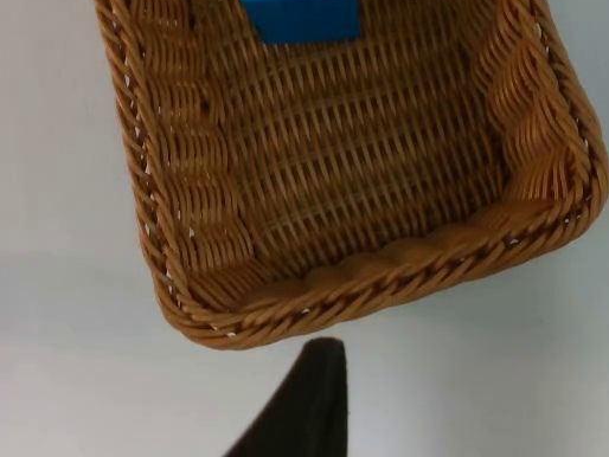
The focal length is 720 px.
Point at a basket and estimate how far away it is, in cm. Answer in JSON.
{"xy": [322, 185], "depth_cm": 35.4}
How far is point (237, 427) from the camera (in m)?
0.345
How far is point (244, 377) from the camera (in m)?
0.349
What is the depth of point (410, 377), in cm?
34.5
